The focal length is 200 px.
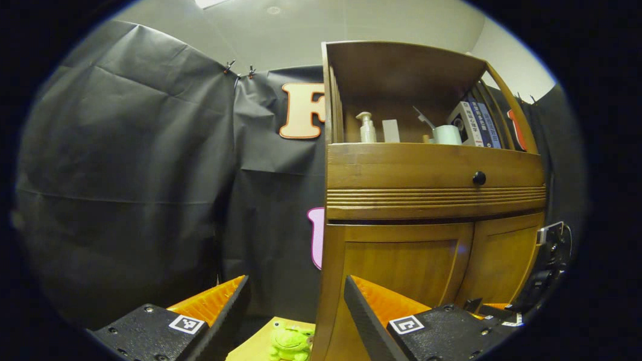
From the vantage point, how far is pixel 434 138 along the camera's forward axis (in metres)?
0.474

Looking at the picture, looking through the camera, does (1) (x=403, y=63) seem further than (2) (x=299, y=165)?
No

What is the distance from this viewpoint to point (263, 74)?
80.9 centimetres

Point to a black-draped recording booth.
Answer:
(124, 169)

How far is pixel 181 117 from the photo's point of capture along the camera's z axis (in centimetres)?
46.1

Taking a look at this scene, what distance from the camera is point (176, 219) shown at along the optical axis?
0.409 m

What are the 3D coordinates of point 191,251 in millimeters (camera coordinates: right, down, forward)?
(-372, 234, 436)

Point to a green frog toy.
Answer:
(291,345)

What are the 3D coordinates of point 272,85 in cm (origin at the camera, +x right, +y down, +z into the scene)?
(-21.9, -53.1, 81.4)

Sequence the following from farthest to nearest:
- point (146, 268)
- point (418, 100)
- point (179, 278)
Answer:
point (418, 100) > point (179, 278) > point (146, 268)

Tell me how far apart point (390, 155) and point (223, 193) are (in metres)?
0.544

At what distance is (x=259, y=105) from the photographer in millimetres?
781

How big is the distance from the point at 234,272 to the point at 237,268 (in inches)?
0.80

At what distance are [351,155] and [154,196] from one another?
1.590 feet

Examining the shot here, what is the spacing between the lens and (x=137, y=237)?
286 mm

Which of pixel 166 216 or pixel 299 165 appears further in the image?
pixel 299 165

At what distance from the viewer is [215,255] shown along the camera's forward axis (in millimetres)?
550

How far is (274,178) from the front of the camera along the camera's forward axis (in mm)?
714

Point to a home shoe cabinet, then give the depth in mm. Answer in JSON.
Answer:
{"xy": [433, 178], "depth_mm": 293}

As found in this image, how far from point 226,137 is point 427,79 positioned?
31.47 inches
